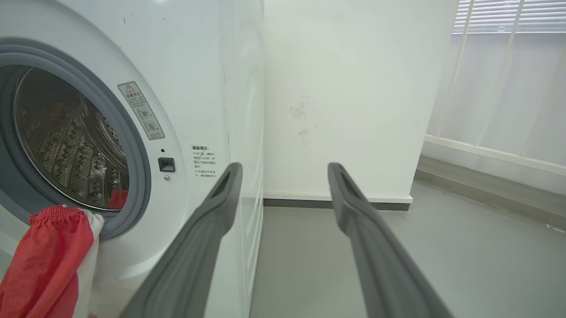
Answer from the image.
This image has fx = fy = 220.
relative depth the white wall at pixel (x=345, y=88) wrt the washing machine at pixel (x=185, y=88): 59.7 centimeters
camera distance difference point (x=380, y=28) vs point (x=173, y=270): 72.1 centimeters
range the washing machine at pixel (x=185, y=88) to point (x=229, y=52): 7.1 centimeters
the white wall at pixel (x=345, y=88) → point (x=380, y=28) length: 24.0 centimeters
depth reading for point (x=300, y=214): 100.7 centimeters
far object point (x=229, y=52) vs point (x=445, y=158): point (x=445, y=158)
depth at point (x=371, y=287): 6.4 centimeters
